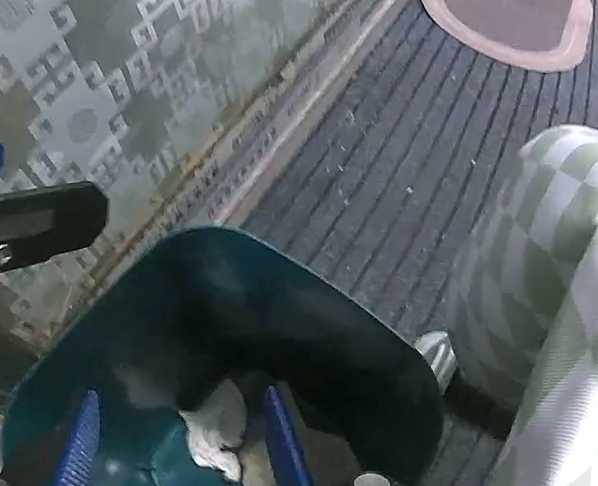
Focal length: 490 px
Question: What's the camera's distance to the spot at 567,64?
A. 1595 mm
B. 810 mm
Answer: B.

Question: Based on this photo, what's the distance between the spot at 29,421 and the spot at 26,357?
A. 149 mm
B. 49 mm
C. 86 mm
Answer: A.

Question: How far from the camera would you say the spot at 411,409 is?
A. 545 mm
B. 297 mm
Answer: B.

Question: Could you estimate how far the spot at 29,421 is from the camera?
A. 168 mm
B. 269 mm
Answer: B.

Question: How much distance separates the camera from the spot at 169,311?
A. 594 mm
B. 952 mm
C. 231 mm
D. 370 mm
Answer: D.

